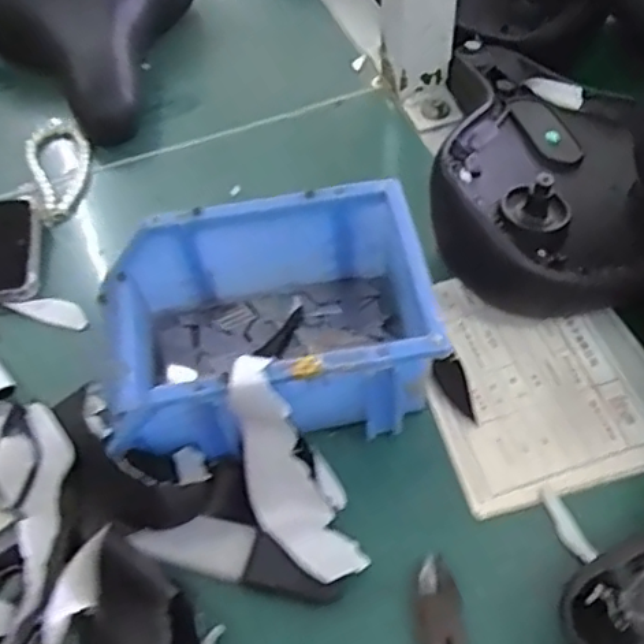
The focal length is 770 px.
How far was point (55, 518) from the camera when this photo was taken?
38.7 cm

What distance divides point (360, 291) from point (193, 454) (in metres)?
0.145

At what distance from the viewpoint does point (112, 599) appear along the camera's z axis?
1.198 ft

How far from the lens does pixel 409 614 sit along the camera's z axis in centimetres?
35.5

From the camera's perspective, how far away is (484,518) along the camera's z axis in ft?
1.265

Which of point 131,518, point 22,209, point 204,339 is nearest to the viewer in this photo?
point 131,518

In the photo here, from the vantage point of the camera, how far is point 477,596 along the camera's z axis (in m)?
0.356

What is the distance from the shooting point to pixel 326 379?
0.363 meters

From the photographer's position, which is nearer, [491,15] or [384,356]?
[384,356]

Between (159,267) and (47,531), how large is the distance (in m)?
0.155

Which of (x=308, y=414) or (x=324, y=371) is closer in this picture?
(x=324, y=371)

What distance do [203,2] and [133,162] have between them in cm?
21.8

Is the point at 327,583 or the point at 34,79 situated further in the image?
the point at 34,79

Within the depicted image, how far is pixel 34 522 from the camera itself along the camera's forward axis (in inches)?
15.15

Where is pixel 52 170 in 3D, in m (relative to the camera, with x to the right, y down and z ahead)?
(-0.201, -0.113, 0.579)

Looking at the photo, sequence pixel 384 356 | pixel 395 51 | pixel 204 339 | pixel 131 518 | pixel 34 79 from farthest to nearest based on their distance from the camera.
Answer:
pixel 34 79 → pixel 395 51 → pixel 204 339 → pixel 131 518 → pixel 384 356

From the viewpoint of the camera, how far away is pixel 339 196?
1.391ft

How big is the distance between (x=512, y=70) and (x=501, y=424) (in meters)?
0.277

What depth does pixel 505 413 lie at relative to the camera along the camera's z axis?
421 millimetres

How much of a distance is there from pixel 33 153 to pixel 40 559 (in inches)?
12.90

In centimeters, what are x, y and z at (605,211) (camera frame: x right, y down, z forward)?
(17.4, -6.8, 46.2)

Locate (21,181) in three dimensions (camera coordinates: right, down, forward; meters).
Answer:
(-0.217, -0.102, 0.562)
